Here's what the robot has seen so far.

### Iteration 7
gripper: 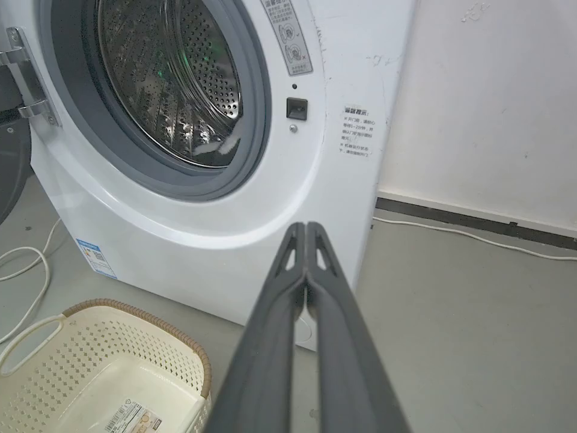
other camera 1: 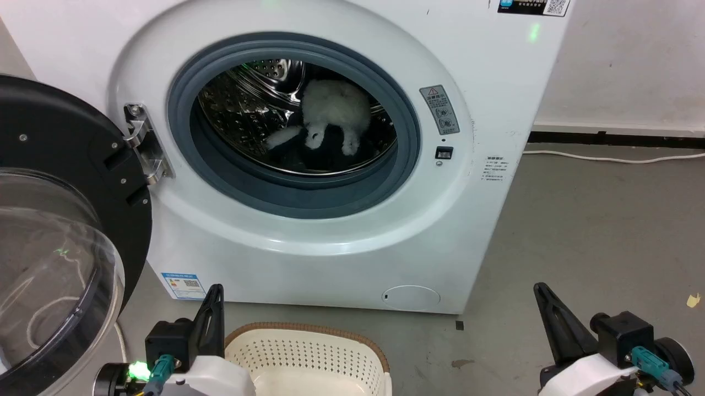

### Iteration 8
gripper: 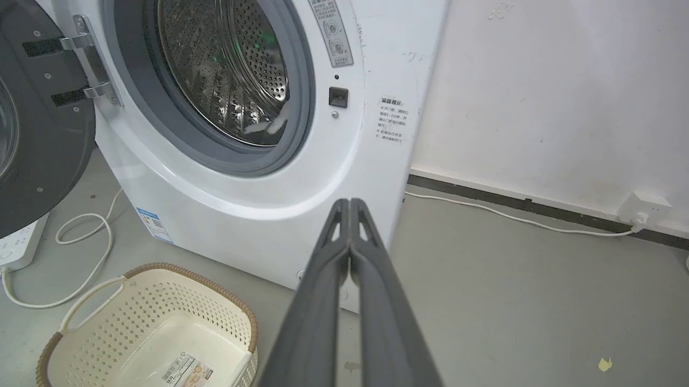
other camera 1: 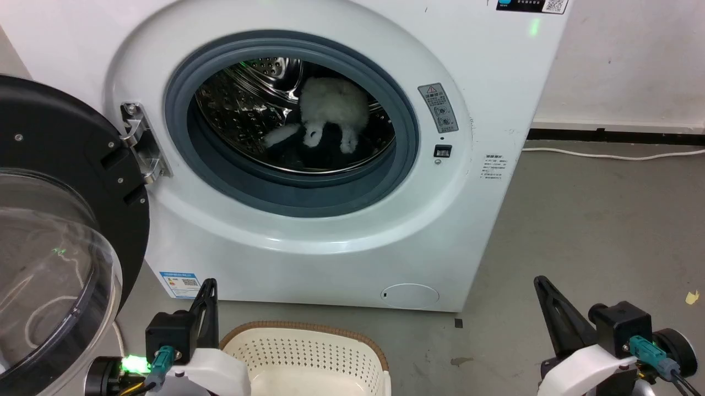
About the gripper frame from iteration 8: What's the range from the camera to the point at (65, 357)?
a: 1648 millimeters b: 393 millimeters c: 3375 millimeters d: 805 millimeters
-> b
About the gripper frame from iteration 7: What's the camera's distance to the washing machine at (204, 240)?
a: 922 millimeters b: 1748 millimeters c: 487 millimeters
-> c
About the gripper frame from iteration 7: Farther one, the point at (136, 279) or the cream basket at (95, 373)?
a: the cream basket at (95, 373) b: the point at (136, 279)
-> b
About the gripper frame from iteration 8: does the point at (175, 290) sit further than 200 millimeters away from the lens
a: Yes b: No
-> a
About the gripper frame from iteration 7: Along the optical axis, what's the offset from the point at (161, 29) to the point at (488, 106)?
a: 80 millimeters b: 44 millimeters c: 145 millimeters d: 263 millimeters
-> d
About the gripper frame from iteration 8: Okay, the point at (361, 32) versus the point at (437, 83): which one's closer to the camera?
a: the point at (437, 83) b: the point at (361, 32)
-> b
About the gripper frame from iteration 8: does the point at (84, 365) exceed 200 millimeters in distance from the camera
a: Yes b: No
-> a
